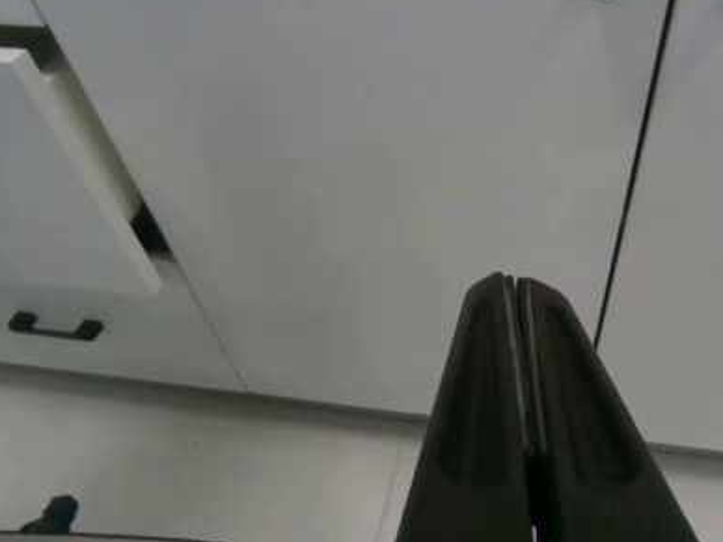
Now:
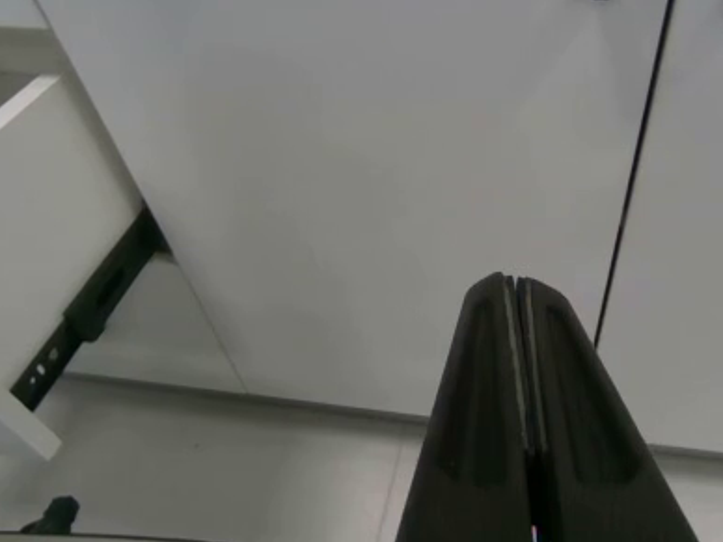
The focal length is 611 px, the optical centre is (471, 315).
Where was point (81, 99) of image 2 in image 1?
[77, 98]
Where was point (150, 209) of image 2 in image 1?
[148, 207]
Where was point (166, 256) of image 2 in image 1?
[165, 254]
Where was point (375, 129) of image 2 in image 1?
[374, 128]
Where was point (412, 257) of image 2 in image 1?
[412, 257]
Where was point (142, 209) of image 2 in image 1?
[141, 207]
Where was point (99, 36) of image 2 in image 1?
[95, 34]
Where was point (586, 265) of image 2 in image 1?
[585, 266]
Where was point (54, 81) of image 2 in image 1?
[53, 77]
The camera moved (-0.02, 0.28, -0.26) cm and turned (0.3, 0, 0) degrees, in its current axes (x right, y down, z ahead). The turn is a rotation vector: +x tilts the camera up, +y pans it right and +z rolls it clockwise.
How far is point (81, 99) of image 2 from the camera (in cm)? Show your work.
Match in image 1: (77, 98)
Lens distortion: small
Without the rotation = (77, 98) rotated by (-0.3, 0, 0) degrees = (78, 102)
Disparity in x = 78 − 81 = -3 px, too small to triangulate
Estimated depth ≈ 43.2 cm
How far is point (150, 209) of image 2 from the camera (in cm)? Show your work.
Match in image 1: (148, 207)
Lens distortion: small
Without the rotation = (148, 207) rotated by (-0.3, 0, 0) degrees = (148, 210)
Disparity in x = 148 − 150 = -2 px, too small to triangulate
Estimated depth ≈ 51.8 cm
